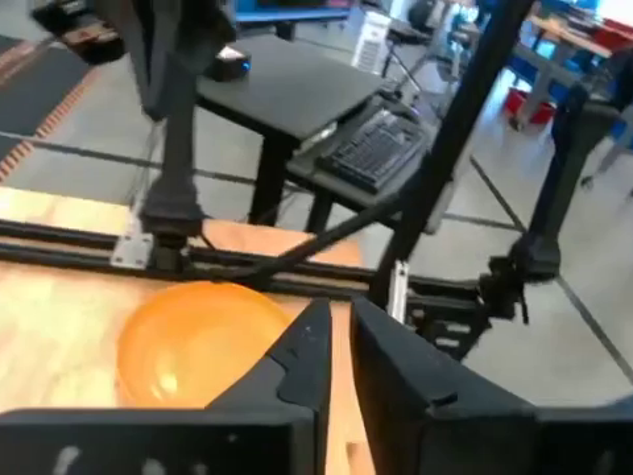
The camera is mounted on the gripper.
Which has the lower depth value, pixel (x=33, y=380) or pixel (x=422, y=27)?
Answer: pixel (x=33, y=380)
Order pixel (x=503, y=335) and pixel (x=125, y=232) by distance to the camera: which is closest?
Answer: pixel (x=125, y=232)
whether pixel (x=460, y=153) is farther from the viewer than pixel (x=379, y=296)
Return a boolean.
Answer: false
